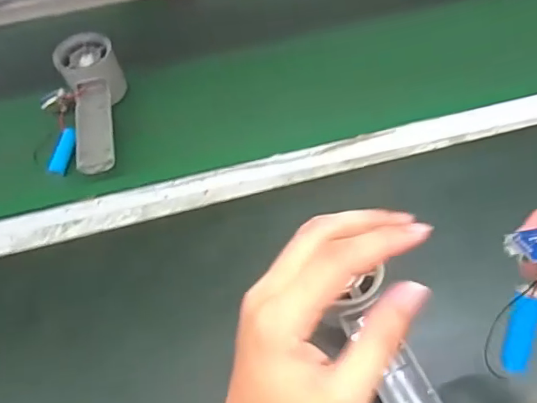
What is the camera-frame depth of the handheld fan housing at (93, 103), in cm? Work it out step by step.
Edge pixels: (80, 33), (110, 170)
Real size across the view ≈ 14.0 cm
Size in the image = √((110 - 80)² + (170 - 33)²) = 140 px
Focal length ≈ 500 px
Depth = focal length · real size / size in the image = 500 · 14.0 / 140 = 50.0 cm
